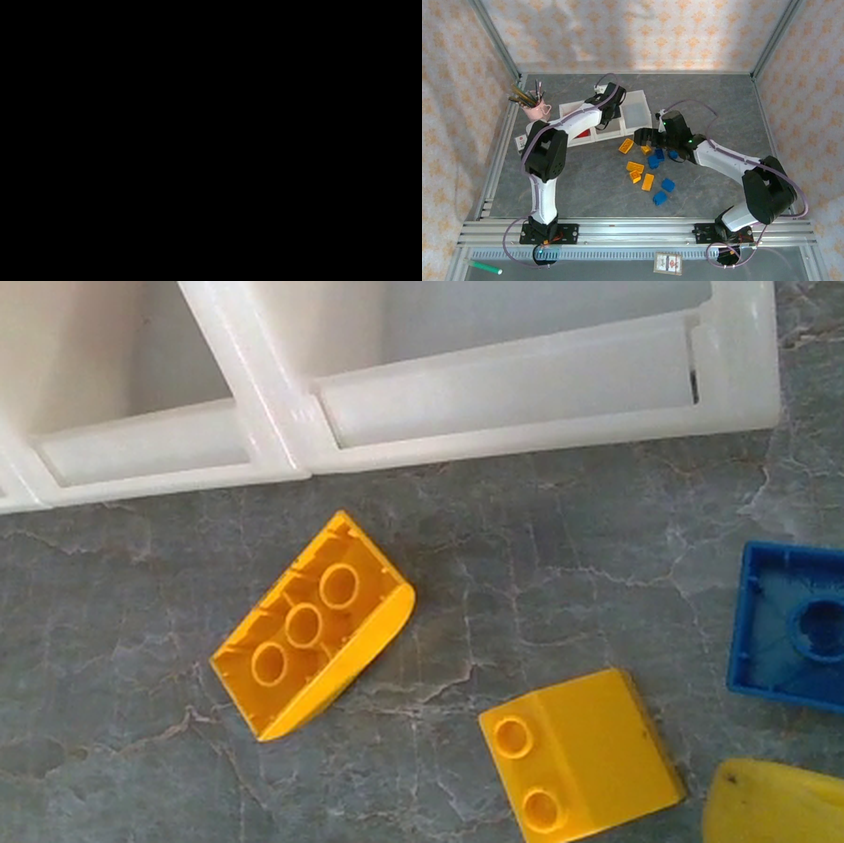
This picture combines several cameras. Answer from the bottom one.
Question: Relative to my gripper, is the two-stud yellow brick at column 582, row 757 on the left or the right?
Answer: right

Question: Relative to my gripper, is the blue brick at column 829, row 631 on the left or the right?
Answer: right

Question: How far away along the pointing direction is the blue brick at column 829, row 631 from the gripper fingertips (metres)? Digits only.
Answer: 0.054

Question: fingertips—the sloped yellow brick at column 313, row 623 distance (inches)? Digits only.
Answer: 4.9

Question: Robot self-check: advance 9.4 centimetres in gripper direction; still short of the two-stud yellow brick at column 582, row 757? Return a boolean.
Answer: false

